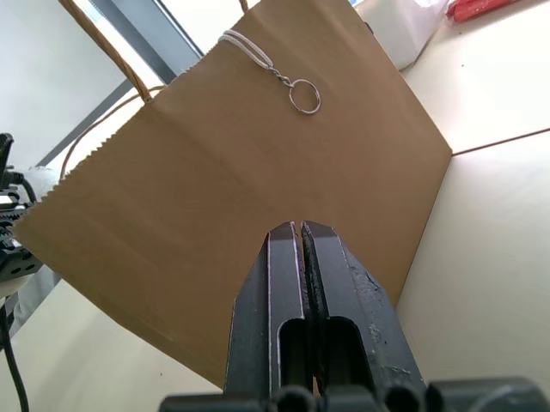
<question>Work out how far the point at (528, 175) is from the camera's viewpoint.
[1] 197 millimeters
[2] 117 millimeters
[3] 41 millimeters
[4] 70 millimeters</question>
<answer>[1]</answer>
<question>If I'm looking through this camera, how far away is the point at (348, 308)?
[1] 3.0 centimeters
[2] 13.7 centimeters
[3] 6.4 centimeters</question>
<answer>[3]</answer>
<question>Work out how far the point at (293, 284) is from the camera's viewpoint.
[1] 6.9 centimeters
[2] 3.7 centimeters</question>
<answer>[1]</answer>
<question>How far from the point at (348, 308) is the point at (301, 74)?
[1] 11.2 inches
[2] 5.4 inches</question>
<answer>[2]</answer>
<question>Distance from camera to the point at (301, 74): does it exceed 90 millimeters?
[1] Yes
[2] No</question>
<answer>[1]</answer>
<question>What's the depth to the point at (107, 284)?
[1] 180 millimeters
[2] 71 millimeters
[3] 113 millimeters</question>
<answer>[3]</answer>
